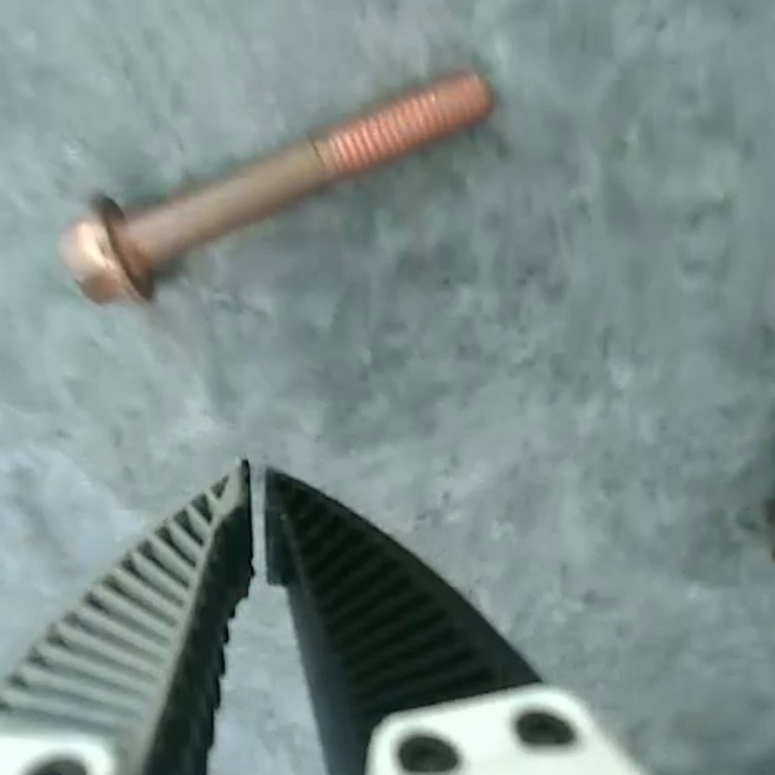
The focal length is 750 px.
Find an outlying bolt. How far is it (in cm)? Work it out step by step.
Location: (270, 180)
Edges: (67, 266), (461, 131)
Size in pixels = sqrt((461 - 67)**2 + (266 - 131)**2) = 416 px
Real size ~ 7.1 cm
Depth = focal length * real size / size in pixels = 750 * 7.1 / 416 = 12.8 cm
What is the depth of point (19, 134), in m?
0.128
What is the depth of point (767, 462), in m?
0.142
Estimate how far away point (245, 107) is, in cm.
12.5
